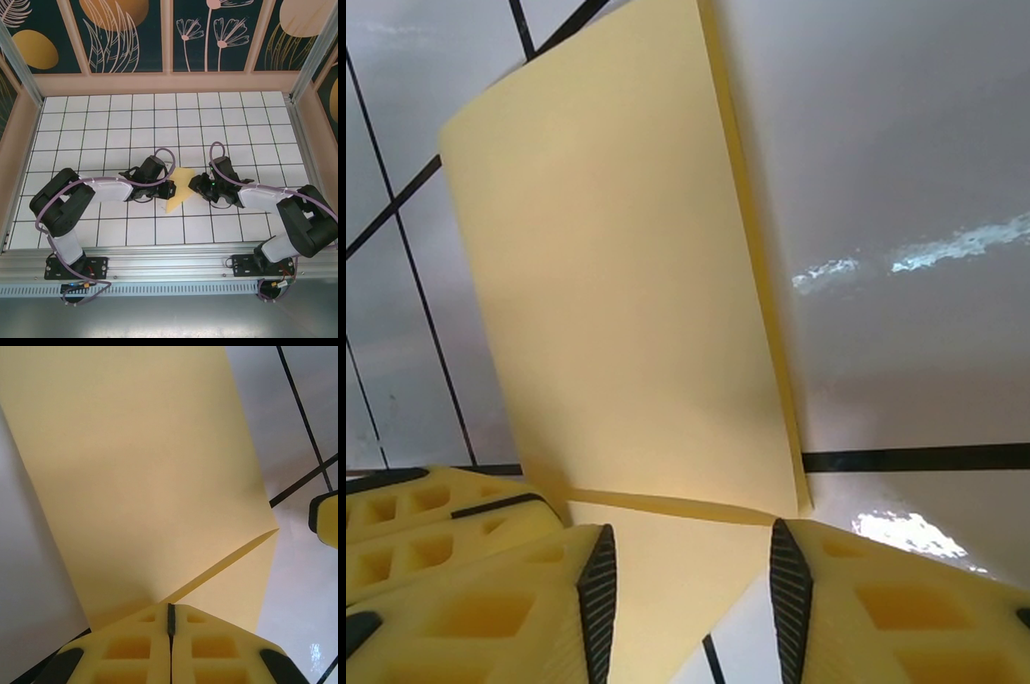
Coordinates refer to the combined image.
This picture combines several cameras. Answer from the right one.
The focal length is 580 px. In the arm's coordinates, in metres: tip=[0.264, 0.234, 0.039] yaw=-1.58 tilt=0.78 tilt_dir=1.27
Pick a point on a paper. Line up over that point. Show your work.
Paper: at (608, 302)
Spot straight below the gripper: (788, 489)
Offset right in the image ≈ -0.048 m
Offset up in the image ≈ 0.031 m
Image right, in the arm's axes = (cos(yaw), sin(yaw)) = (cos(-1.58), sin(-1.58)) = (-0.009, -1.000)
Image up, in the arm's axes = (-sin(yaw), cos(yaw)) = (1.000, -0.009)
Move = offset right × image right + offset up × image up = -0.048 × (-0.009, -1.000) + 0.031 × (1.000, -0.009) = (0.031, 0.048) m
Goal = tip + move = (0.264, 0.234) + (0.031, 0.048) = (0.295, 0.282) m
Distance to move = √(0.031² + 0.048²) = 0.057 m
Lined up already (within 0.02 m)? 0.057 ≥ 0.02, so no
